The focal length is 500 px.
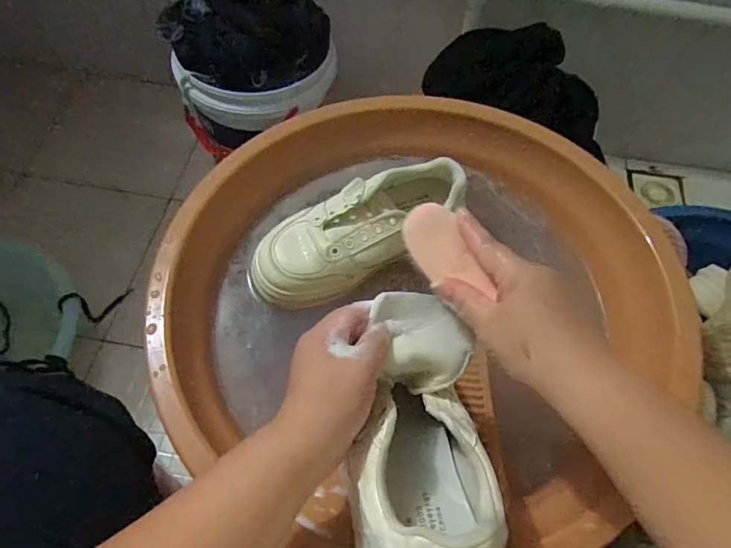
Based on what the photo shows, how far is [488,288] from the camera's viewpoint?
0.339 metres

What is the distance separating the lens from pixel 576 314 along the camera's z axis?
0.290 meters

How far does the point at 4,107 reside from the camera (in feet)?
2.992

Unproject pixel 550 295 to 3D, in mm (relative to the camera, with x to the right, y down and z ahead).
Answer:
(111, 13, 299)

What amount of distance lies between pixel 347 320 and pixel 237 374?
181 millimetres

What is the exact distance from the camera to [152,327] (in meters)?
0.437

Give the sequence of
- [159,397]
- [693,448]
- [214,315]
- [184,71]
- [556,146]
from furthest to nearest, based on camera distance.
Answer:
[184,71]
[556,146]
[214,315]
[159,397]
[693,448]

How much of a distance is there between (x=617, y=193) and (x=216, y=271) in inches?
16.77

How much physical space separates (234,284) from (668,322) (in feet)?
1.382

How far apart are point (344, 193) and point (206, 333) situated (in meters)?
0.198

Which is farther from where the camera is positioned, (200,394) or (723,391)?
(723,391)

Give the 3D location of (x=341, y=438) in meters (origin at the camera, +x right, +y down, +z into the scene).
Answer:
(-0.015, 0.102, 0.307)

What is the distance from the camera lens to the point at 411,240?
36.1 centimetres

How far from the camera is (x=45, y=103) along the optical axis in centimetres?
94.8

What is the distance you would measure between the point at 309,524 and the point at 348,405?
123 mm

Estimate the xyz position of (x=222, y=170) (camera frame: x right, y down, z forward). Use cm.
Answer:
(-15.1, -10.9, 52.7)

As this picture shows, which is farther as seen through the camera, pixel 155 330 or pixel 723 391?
pixel 723 391

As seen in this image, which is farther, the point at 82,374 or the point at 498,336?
the point at 82,374

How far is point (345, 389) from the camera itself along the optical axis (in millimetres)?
311

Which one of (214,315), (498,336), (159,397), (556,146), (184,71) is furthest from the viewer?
(184,71)

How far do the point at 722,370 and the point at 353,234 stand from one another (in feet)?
1.488

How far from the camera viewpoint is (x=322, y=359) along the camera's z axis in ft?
1.062

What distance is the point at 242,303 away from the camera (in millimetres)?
521
